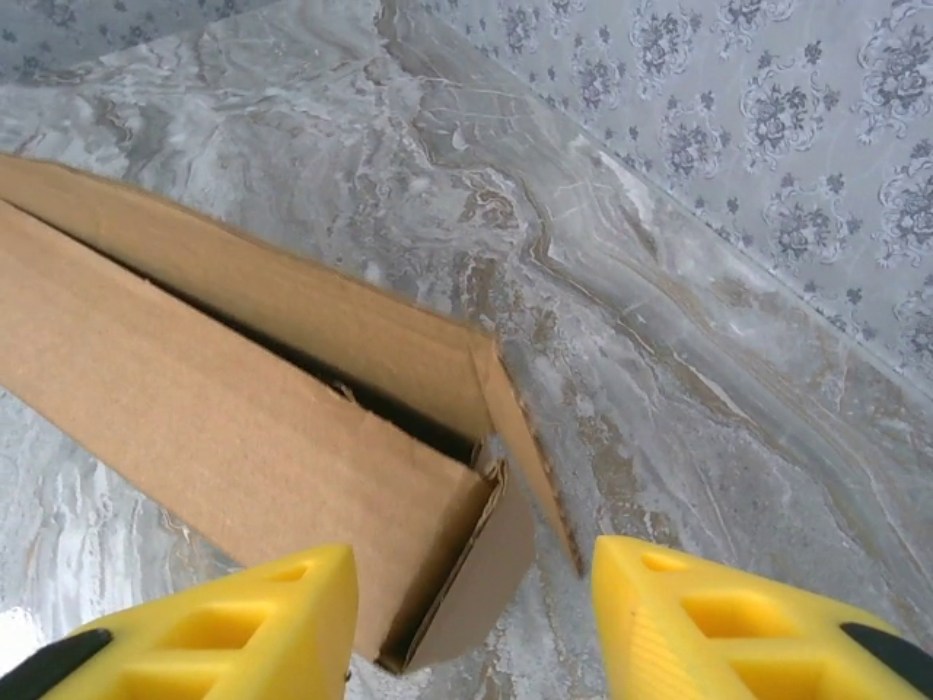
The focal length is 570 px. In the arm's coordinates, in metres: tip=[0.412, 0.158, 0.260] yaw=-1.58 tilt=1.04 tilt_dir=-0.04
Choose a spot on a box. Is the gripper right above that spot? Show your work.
Box: at (296, 409)
Spot straight below the gripper: (452, 685)
Error right in the image ~ -0.043 m
Error up in the image ~ 0.048 m
Image right, in the arm's axes = (cos(yaw), sin(yaw)) = (cos(-1.58), sin(-1.58)) = (-0.009, -1.000)
Image up, in the arm's axes = (-sin(yaw), cos(yaw)) = (1.000, -0.009)
Move = error right * image right + error up * image up = -0.043 * (-0.009, -1.000) + 0.048 * (1.000, -0.009) = (0.048, 0.043) m
New position = tip + move = (0.412, 0.158) + (0.048, 0.043) = (0.460, 0.201) m
Length of the move = sqrt(0.048**2 + 0.043**2) = 0.064 m
Lined up (within 0.02 m)? 0.064 >= 0.02, so no
